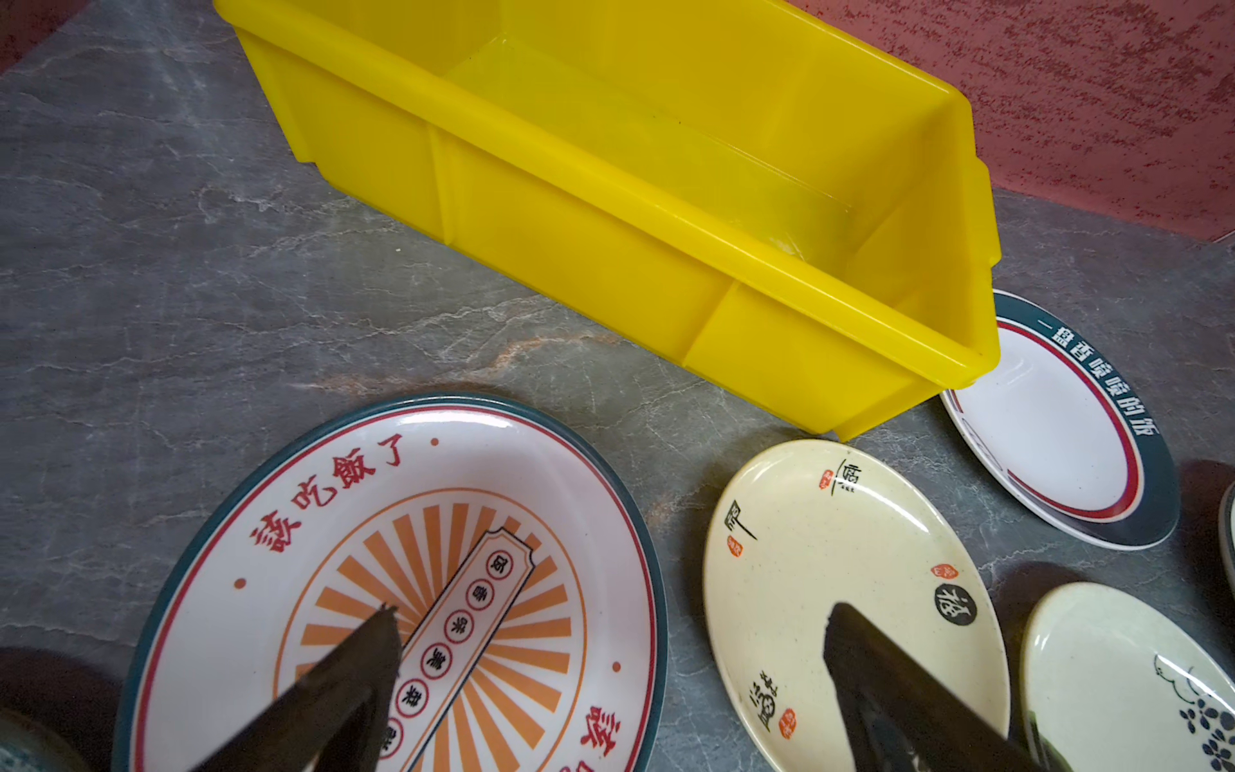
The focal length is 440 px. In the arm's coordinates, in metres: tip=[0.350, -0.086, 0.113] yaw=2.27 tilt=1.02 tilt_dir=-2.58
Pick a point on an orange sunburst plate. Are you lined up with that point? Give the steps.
Orange sunburst plate: pixel (427, 481)
Spot straight below the gripper: (557, 647)
Gap right in the image: about -0.063 m
Gap up in the image: about 0.061 m
Image right, in the arm's axes = (cos(yaw), sin(yaw)) = (cos(2.27), sin(2.27)) = (-0.644, 0.765)
Image up, in the arm's axes = (-sin(yaw), cos(yaw)) = (-0.765, -0.644)
Move = gap right * image right + gap up * image up = -0.063 * (-0.644, 0.765) + 0.061 * (-0.765, -0.644) = (-0.006, -0.087) m
Goal = tip + move = (0.350, -0.086) + (-0.006, -0.087) = (0.344, -0.173) m
Distance to move = sqrt((-0.006)^2 + (-0.087)^2) = 0.087 m
Lined up (within 0.02 m)? 0.087 >= 0.02, so no
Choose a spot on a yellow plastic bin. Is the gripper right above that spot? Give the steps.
Yellow plastic bin: pixel (567, 220)
Spot straight below the gripper: (557, 647)
Gap right in the image: about -0.012 m, after correcting for the viewing angle (in raw pixels, the point is right of the landing spot)
Gap up in the image: about 0.159 m
Image right, in the arm's axes = (cos(yaw), sin(yaw)) = (cos(2.27), sin(2.27)) = (-0.644, 0.765)
Image up, in the arm's axes = (-sin(yaw), cos(yaw)) = (-0.765, -0.644)
Move = gap right * image right + gap up * image up = -0.012 * (-0.644, 0.765) + 0.159 * (-0.765, -0.644) = (-0.114, -0.112) m
Goal = tip + move = (0.350, -0.086) + (-0.114, -0.112) = (0.236, -0.198) m
Distance to move = sqrt((-0.114)^2 + (-0.112)^2) = 0.160 m
Lined up (within 0.02 m)? 0.160 >= 0.02, so no
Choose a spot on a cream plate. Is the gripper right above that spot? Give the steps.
Cream plate: pixel (822, 534)
Spot straight below the gripper: (557, 647)
Gap right in the image: about 0.137 m
Gap up in the image: about 0.048 m
Image right, in the arm's axes = (cos(yaw), sin(yaw)) = (cos(2.27), sin(2.27)) = (-0.644, 0.765)
Image up, in the arm's axes = (-sin(yaw), cos(yaw)) = (-0.765, -0.644)
Move = gap right * image right + gap up * image up = 0.137 * (-0.644, 0.765) + 0.048 * (-0.765, -0.644) = (-0.125, 0.074) m
Goal = tip + move = (0.350, -0.086) + (-0.125, 0.074) = (0.225, -0.012) m
Distance to move = sqrt((-0.125)^2 + 0.074^2) = 0.145 m
Lined up (within 0.02 m)? 0.145 >= 0.02, so no
